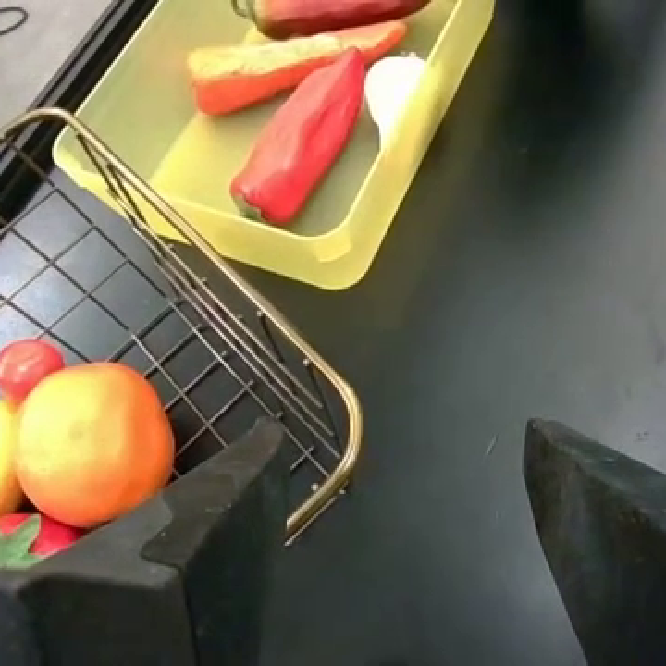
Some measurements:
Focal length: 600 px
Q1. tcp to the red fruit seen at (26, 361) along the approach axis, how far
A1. approximately 178mm

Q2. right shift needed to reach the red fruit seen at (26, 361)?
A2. no

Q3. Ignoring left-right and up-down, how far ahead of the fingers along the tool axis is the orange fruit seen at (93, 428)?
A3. approximately 134mm

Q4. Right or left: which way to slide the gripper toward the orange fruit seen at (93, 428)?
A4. left

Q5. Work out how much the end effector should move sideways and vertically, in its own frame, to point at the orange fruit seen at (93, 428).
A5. left by 124mm; down by 70mm

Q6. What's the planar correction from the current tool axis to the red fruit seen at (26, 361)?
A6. left by 174mm; down by 57mm

